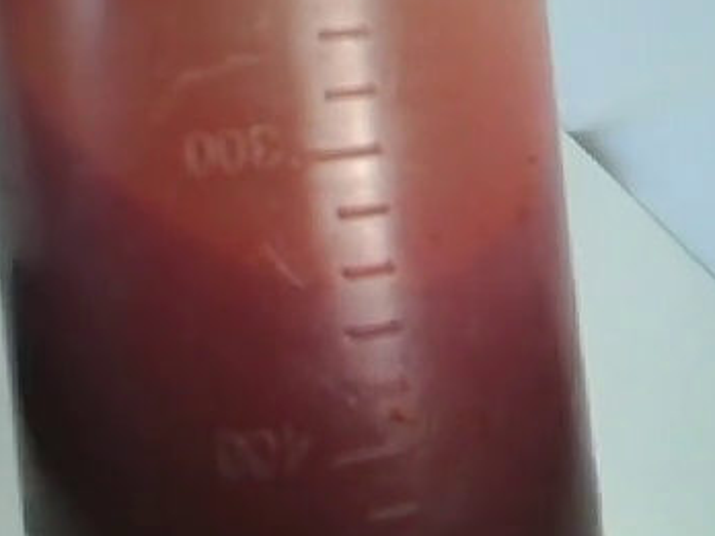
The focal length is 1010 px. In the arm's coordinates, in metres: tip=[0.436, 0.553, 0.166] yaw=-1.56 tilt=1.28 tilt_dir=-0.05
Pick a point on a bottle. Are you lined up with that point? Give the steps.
Bottle: at (278, 185)
Going straight down, the gripper lands: below the picture
Offset right in the picture ~ -0.015 m
Offset up in the picture ~ -0.016 m (measured parallel to the ground, though from here the point appears above the landing spot)
Picture right, in the arm's axes = (cos(yaw), sin(yaw)) = (cos(-1.56), sin(-1.56)) = (0.011, -1.000)
Picture up, in the arm's axes = (-sin(yaw), cos(yaw)) = (1.000, 0.011)
Move = offset right * picture right + offset up * picture up = -0.015 * (0.011, -1.000) + (-0.016) * (1.000, 0.011) = (-0.016, 0.015) m
Goal = tip + move = (0.436, 0.553) + (-0.016, 0.015) = (0.420, 0.568) m
Distance to move = sqrt((-0.016)**2 + 0.015**2) = 0.022 m
Lined up (within 0.02 m)? 0.022 >= 0.02, so no
